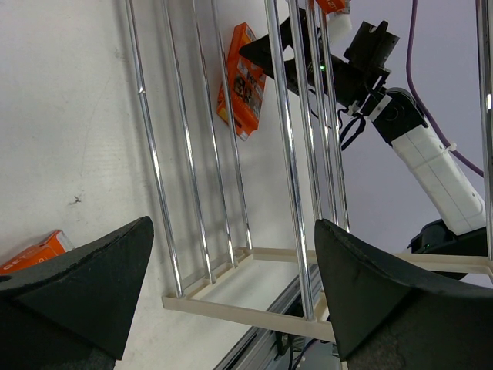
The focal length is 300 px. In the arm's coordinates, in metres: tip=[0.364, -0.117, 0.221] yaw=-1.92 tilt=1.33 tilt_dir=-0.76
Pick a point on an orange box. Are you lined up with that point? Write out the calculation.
Orange box: pixel (245, 76)
Where the gripper would land, going straight down: (34, 232)
Gap right in the picture: about 0.282 m
Gap up in the picture: about 0.288 m
Picture right, in the arm's axes = (cos(yaw), sin(yaw)) = (cos(-1.92), sin(-1.92)) = (-0.342, -0.940)
Picture up, in the arm's axes = (-sin(yaw), cos(yaw)) = (0.940, -0.342)
Move = gap right * picture right + gap up * picture up = 0.282 * (-0.342, -0.940) + 0.288 * (0.940, -0.342) = (0.174, -0.364) m
Target = tip + move = (0.364, -0.117) + (0.174, -0.364) = (0.538, -0.481) m
Distance to move = sqrt(0.174^2 + (-0.364)^2) = 0.403 m
Lined up (within 0.02 m)? 0.403 >= 0.02, so no
